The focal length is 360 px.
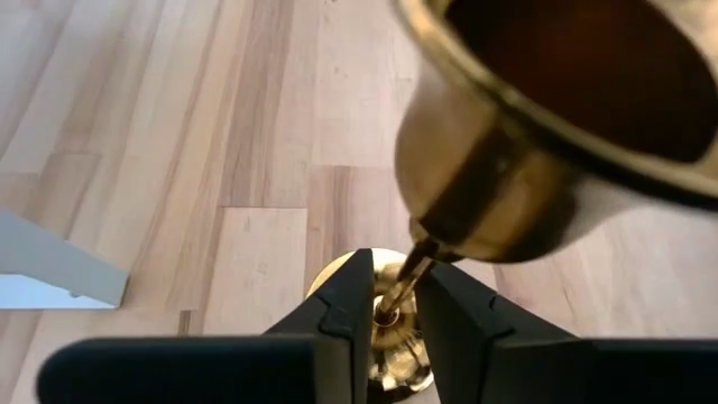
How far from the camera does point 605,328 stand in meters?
0.170

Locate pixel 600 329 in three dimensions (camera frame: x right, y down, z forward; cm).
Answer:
(11.3, 5.9, 17.0)

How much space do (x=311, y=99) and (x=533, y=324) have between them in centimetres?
18.8

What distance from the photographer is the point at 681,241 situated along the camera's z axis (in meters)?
0.193

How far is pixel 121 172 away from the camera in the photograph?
0.190 m

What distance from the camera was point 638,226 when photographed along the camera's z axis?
0.196 meters

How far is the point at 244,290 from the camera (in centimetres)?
16.8

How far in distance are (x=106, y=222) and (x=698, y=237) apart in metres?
0.309

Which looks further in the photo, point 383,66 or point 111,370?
point 383,66

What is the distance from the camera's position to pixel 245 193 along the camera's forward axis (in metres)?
0.189

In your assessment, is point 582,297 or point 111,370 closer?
point 111,370

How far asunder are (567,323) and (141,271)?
0.660ft

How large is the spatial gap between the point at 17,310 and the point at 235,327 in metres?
0.094

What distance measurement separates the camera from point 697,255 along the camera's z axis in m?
0.191

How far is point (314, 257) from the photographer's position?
6.95 inches

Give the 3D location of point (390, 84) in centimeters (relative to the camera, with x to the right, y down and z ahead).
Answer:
(1.8, -7.6, 22.8)

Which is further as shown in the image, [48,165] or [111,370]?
[48,165]
